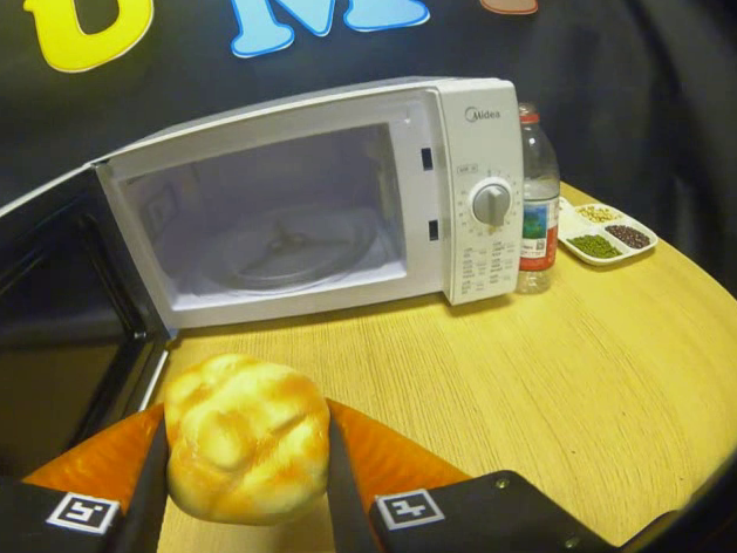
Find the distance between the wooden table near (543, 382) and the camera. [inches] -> 11.9 inches
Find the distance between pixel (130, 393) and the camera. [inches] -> 10.2 inches
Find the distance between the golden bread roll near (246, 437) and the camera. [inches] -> 4.1 inches
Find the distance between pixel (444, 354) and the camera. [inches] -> 13.7 inches
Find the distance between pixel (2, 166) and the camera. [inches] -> 19.9 inches
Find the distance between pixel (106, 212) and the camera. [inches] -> 10.8 inches
